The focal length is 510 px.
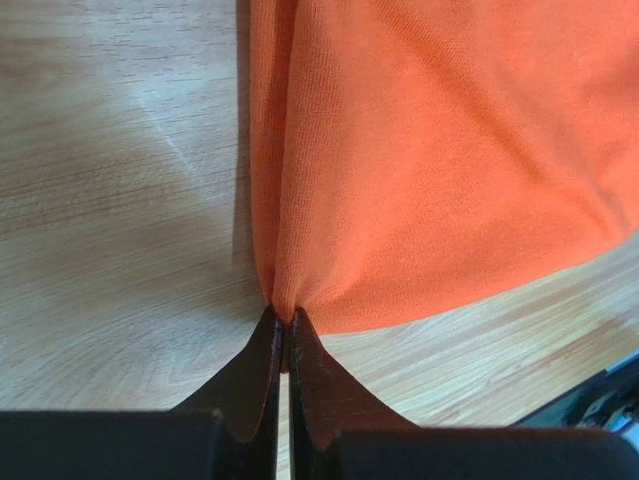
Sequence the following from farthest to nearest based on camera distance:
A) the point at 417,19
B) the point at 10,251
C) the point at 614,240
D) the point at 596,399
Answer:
the point at 596,399 > the point at 614,240 > the point at 417,19 > the point at 10,251

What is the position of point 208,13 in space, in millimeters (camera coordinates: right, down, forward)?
(-21, -42, 95)

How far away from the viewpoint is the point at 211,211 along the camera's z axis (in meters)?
0.119

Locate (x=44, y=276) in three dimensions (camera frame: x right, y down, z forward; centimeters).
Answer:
(-5.8, 0.8, 10.3)

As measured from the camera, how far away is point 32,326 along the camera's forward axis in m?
0.108

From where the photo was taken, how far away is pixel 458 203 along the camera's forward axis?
0.164 metres

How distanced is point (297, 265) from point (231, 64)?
0.053 metres

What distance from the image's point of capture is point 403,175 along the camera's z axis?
14.3 cm

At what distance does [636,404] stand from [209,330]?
0.434m

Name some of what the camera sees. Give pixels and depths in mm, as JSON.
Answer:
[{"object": "orange cloth", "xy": [486, 143], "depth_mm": 155}]

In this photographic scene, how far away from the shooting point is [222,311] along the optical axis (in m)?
0.138

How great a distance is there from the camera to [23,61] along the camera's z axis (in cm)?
8.2

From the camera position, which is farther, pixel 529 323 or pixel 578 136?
pixel 529 323

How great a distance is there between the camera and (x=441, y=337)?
220 mm

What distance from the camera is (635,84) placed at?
0.583ft

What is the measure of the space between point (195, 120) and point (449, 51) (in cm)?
6.5

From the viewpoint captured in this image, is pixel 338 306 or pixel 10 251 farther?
pixel 338 306
